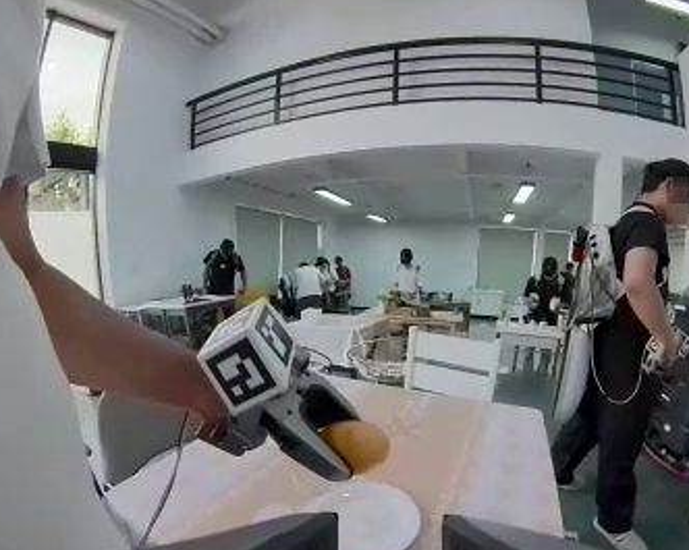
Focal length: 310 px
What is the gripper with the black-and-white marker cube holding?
It is holding a rounded, orange-yellow object that looks like a piece of fruit or bread.
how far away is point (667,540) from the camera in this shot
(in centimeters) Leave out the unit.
60.6
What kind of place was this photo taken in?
It was taken in a large indoor room with white walls, several tables and a railed balcony above.
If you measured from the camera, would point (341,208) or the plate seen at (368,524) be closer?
plate seen at (368,524)
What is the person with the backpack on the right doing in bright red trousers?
The trousers aren't red but black, and the person seems to be standing or walking beside the table.
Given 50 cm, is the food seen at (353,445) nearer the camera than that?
yes
